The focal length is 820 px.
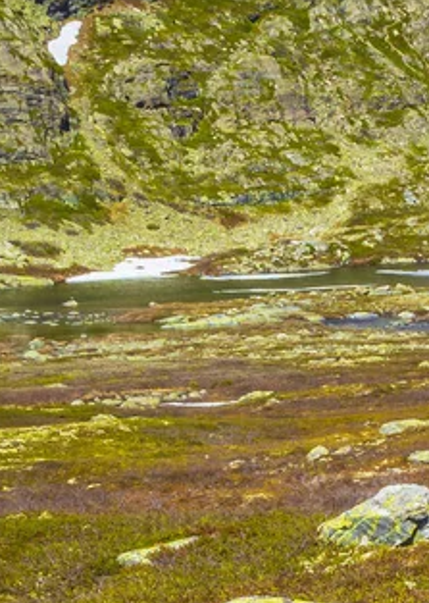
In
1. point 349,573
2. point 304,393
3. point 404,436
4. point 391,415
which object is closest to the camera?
point 349,573

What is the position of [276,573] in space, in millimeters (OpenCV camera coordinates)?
(1635, 7208, 22084)

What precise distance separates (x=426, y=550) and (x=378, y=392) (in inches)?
1762

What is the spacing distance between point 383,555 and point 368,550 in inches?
35.6

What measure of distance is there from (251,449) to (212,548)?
2199 cm

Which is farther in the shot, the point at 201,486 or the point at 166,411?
the point at 166,411

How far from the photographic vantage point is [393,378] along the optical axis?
240 ft

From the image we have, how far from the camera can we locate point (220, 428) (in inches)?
2174

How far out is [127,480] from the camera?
133 ft

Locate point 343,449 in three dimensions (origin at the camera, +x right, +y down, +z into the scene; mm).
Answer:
(6730, 7756, 43217)

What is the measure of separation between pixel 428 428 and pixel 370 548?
25.4 m

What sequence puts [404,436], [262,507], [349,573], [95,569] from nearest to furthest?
[349,573] < [95,569] < [262,507] < [404,436]

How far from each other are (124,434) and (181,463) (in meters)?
10.5

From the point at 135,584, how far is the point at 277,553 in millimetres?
4453

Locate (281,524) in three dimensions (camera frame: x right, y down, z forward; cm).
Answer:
(225, 747, 2775)

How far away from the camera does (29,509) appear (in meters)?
34.8

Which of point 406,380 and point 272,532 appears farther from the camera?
point 406,380

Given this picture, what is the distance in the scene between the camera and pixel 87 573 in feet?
80.8

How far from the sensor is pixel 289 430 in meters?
53.3

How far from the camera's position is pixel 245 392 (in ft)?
235

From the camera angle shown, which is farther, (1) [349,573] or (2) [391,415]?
(2) [391,415]

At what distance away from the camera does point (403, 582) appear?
743 inches

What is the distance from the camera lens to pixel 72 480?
41021mm
